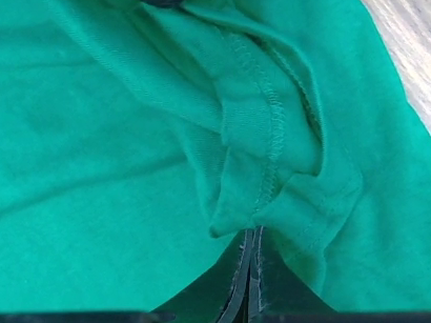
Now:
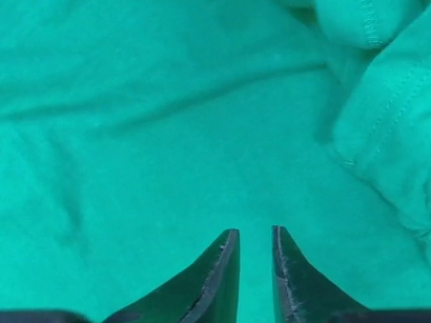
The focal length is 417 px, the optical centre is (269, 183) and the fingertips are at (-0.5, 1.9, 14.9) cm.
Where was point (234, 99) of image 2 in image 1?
[57, 206]
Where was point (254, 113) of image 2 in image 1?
[80, 221]
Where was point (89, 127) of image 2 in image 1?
out of view
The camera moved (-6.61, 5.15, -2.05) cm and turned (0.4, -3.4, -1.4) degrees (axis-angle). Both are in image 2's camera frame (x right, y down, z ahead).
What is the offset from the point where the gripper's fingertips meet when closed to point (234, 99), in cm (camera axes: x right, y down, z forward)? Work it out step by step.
In image 1: (57, 206)
Lens distortion: small
With the camera's turn undone = (57, 206) rotated by (-0.4, 3.4, 1.4) degrees = (87, 203)
Parallax in x = 87 - 234 = -147 px
Pixels from centre = 87 - 269 = -182 px
Depth = (focal length * move right - pixels from centre * move ahead) / parallax = (417 * (-6.61) - (-182) * (-2.05)) / (-147) = (-2756.37 - 373.1) / (-147) = -3129.47 / (-147) = 21.3 cm
Right of the camera = (x - centre x) * depth / focal length = (234 - 269) * 21.3 / 417 = -1.8 cm
Down from the camera = (y - centre y) * depth / focal length = (99 - 183) * 21.3 / 417 = -4.3 cm
Offset = (right, down, depth) - fingertips = (-1.8, -4.3, 21.3) - (-0.5, 1.9, 14.9) = (-1.3, -6.2, 6.4) cm
Would closing now pinch that exact spot? no
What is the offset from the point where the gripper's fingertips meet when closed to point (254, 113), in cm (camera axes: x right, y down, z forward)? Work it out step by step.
In image 1: (80, 221)
Lens distortion: small
With the camera's turn undone = (80, 221) rotated by (-0.4, 3.4, 1.4) degrees = (108, 219)
Parallax in x = 108 - 254 = -146 px
Pixels from centre = 108 - 269 = -161 px
Depth = (focal length * move right - pixels from centre * move ahead) / parallax = (417 * (-6.61) - (-161) * (-2.05)) / (-146) = (-2756.37 - 330.05) / (-146) = -3086.42 / (-146) = 21.1 cm
Right of the camera = (x - centre x) * depth / focal length = (254 - 269) * 21.1 / 417 = -0.8 cm
Down from the camera = (y - centre y) * depth / focal length = (113 - 183) * 21.1 / 417 = -3.5 cm
Offset = (right, down, depth) - fingertips = (-0.8, -3.5, 21.1) - (-0.5, 1.9, 14.9) = (-0.3, -5.4, 6.2) cm
Would closing now pinch that exact spot? no
